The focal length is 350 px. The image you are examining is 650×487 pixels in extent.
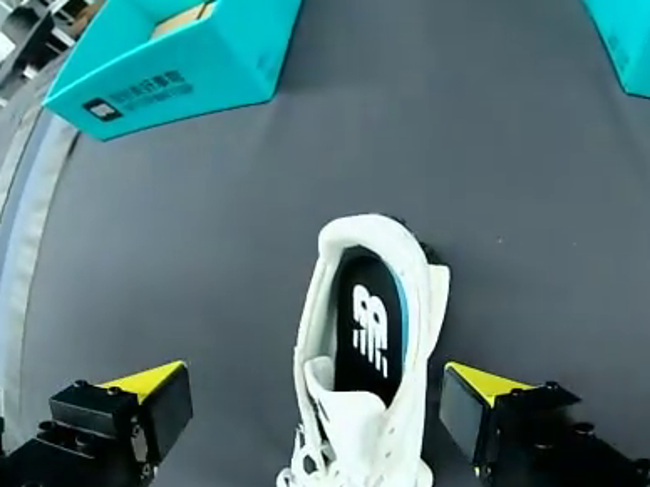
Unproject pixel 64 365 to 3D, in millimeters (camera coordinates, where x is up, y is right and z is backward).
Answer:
(-188, -396, -405)

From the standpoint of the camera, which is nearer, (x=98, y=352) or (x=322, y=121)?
(x=322, y=121)

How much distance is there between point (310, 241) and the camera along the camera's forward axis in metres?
0.316

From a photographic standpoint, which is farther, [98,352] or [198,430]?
[98,352]

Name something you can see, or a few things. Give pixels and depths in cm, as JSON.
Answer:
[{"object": "shoe", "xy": [362, 484], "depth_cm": 16.2}]

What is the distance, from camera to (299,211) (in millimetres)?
329

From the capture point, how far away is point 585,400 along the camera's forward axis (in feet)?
0.657

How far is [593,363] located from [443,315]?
5.42 inches

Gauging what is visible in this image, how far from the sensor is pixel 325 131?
345 mm

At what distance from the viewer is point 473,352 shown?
245mm

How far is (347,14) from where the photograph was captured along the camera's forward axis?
38.9cm

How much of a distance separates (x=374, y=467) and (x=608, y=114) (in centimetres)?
36.2

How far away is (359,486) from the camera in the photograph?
0.533 ft

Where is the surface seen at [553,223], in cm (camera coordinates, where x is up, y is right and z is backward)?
(1.6, 18.9, -24.6)

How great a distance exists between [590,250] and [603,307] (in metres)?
0.048

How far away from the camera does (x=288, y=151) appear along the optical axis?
35.4 centimetres

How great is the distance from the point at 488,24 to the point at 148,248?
1.588ft

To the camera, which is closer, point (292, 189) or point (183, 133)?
point (292, 189)
